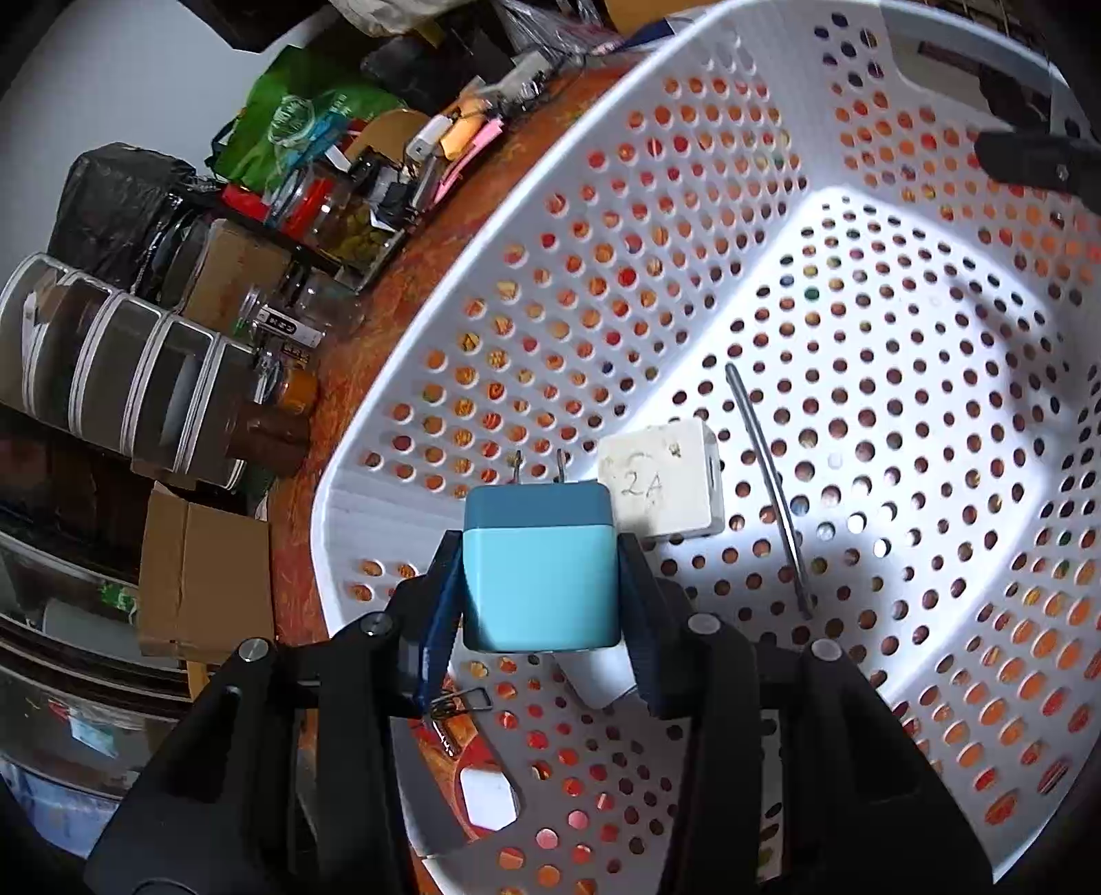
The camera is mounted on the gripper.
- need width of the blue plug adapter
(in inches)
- 1.6 inches
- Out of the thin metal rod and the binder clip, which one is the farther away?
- the thin metal rod
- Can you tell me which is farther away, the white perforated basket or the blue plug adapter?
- the white perforated basket
